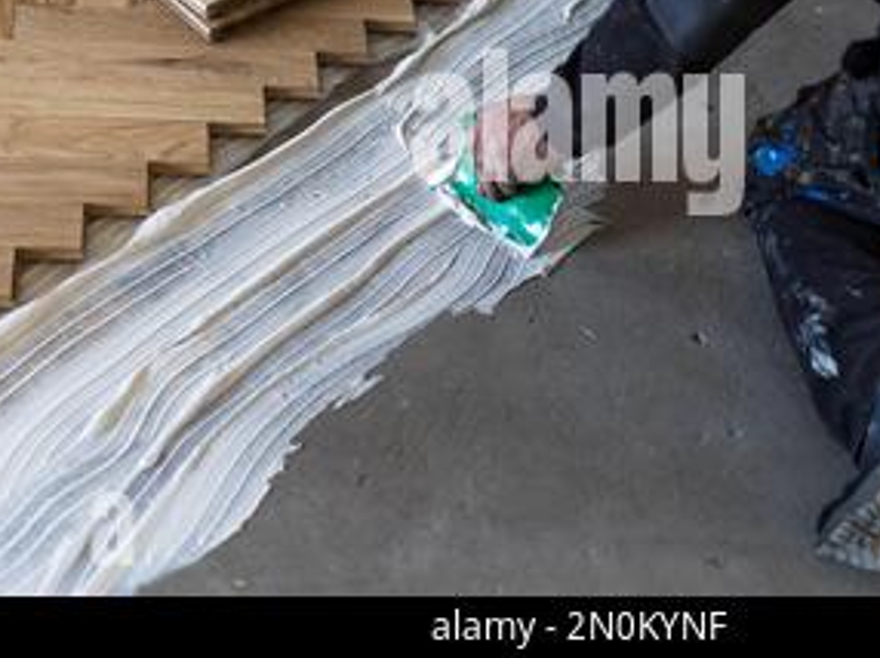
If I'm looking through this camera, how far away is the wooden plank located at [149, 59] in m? 2.74
